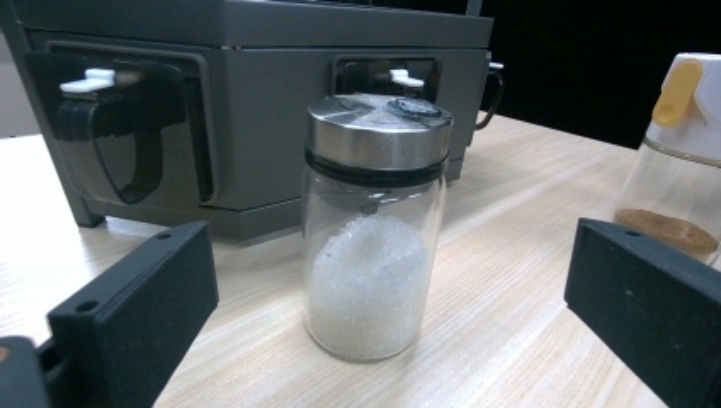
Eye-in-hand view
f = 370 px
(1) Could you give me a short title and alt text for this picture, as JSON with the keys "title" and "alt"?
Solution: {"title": "Shaker Between the Fingers", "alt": "A clear shaker of white crystals stands on a pale table between two dark gripper fingers, with a dark grey unit behind it."}
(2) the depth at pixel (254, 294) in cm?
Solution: 19.7 cm
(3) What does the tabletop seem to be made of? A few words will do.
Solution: Light wood or wood-effect laminate
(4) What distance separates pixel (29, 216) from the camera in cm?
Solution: 25.0 cm
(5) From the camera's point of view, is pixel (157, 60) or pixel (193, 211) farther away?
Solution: pixel (193, 211)
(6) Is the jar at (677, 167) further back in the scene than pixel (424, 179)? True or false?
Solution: true
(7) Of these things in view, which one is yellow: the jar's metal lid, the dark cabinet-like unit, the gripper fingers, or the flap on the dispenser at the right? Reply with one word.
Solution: Flap
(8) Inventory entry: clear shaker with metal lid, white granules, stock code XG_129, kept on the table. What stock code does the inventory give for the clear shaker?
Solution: Stock code XG_129
